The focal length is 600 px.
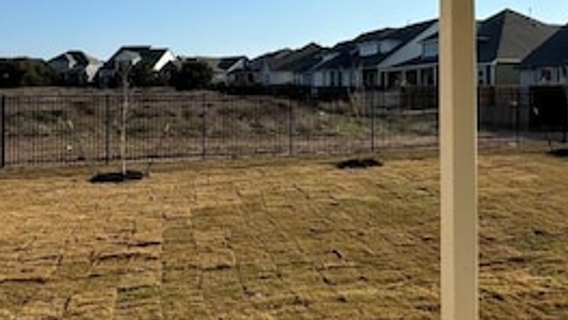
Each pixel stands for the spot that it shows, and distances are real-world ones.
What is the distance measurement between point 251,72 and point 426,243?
154 ft

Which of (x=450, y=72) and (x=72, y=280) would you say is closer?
(x=450, y=72)

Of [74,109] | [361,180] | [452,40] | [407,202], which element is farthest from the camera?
[74,109]

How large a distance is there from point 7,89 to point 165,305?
82.7 ft

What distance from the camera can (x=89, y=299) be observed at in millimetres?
4918

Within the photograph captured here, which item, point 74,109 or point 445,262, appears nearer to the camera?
point 445,262

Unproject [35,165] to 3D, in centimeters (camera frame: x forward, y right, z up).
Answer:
(1267, -491, -4)

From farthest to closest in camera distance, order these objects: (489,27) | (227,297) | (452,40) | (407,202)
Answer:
(489,27), (407,202), (227,297), (452,40)

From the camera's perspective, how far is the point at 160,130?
18.3m

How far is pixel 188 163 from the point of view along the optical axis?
12.6 meters

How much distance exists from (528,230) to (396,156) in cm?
637

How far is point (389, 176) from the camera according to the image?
10686mm

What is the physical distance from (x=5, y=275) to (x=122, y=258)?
3.19ft

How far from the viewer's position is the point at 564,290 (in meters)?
4.71

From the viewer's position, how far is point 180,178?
1081 centimetres

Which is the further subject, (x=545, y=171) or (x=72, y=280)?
(x=545, y=171)

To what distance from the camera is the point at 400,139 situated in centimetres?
1679

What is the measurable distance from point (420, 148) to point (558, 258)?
895cm

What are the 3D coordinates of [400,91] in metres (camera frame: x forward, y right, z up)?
(22.97, 4.59, 2.67)

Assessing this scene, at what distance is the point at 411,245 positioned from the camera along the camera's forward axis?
6212 mm

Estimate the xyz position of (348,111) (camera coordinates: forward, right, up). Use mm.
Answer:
(20510, 2283, 1709)

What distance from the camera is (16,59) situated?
31.4 meters

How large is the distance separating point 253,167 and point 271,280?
6.71 metres
